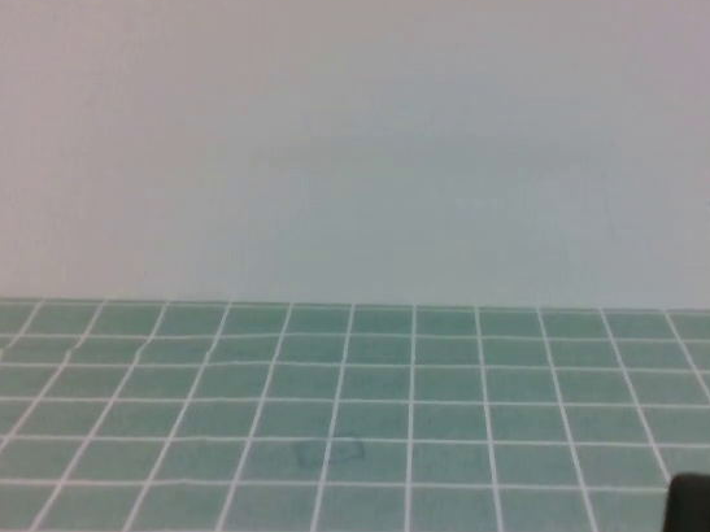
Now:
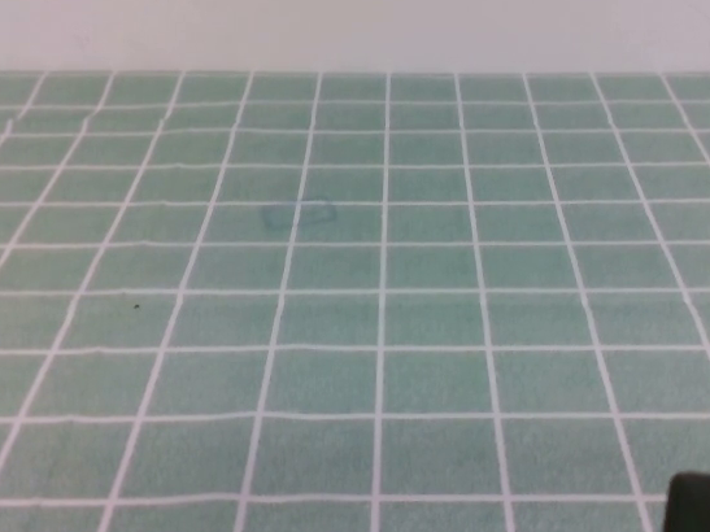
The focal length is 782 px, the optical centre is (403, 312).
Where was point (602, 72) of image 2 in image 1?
[610, 308]
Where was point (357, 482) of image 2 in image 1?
out of view
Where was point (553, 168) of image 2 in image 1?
[567, 406]
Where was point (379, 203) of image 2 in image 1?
[405, 440]
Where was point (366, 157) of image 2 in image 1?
[393, 392]
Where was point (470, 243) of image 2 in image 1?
[490, 485]
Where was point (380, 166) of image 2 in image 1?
[406, 402]
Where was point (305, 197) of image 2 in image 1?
[336, 434]
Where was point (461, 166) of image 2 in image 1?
[481, 403]
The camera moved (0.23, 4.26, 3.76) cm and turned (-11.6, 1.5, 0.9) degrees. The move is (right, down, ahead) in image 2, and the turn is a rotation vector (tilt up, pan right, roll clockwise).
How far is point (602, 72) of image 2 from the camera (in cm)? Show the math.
Same point in image 1: (610, 308)
Lens distortion: small
Corrected for the turn = (610, 308) rotated by (11.6, -1.5, -0.9) degrees = (591, 145)
Disparity in y = 145 - 72 = 73 px
Pixels from centre = 145 - 312 = -167 px
Depth = (focal length * move down - pixels from centre * move ahead) / disparity = (782 * 4.26 - (-167) * 3.76) / 73 = (3331.32 - (-627.92)) / 73 = 3959.24 / 73 = 54.2 cm
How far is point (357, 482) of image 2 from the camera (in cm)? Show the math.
Same point in image 1: out of view, so can't triangulate
Depth by eye ≈ 30.1 cm
